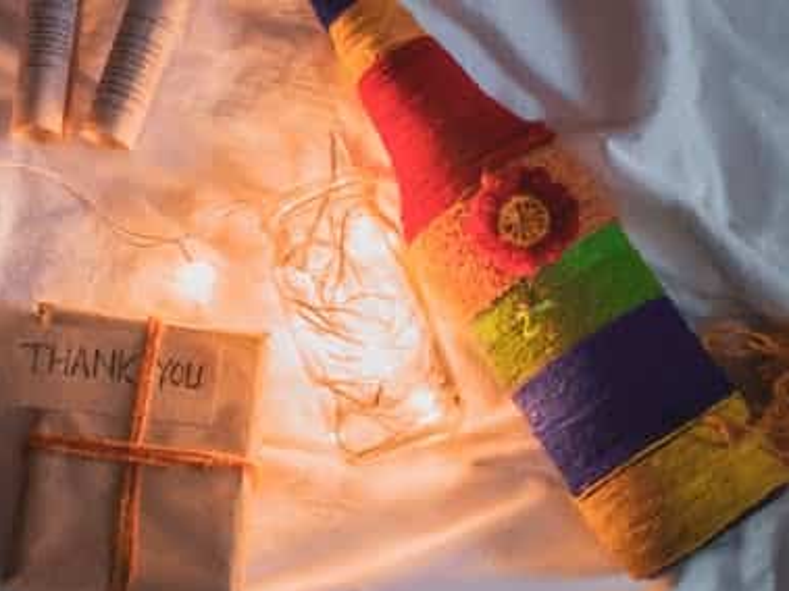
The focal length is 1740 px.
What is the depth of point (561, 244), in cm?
69.9
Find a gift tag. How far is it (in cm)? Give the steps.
Position in the image: (111, 369)
Edges: (7, 361), (219, 377)
Apparent size = √((219 − 7)² + (377 − 361)²) = 213 px
Real size ≈ 8.9 cm
Depth = focal length × real size / apparent size = 1740 × 8.9 / 213 = 72.7 cm
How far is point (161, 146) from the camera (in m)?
0.78
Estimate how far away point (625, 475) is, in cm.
69.1
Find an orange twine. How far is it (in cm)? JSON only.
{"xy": [134, 463], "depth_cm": 72.7}
